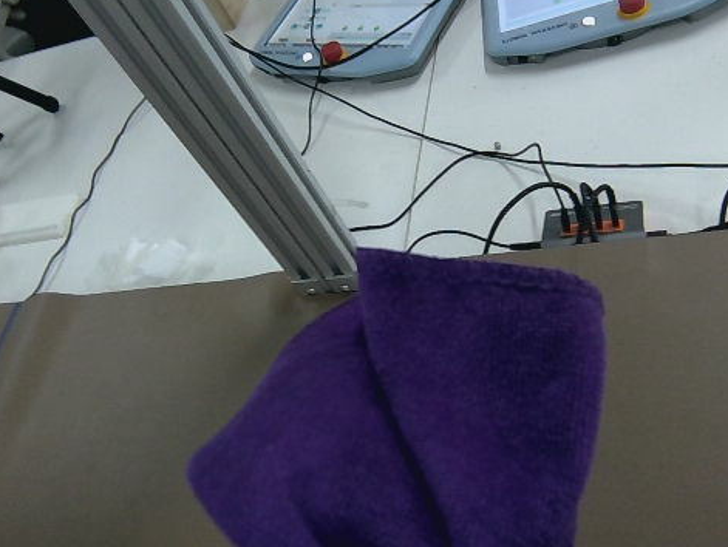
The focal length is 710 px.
The spot at <31, 62> appears at a camera distance of 141.9 centimeters.
The spot at <25, 221> has a depth from the camera of 108.8 centimeters.
Of the spot at <617, 482> and the spot at <223, 244>, the one with the larger depth is the spot at <223, 244>.
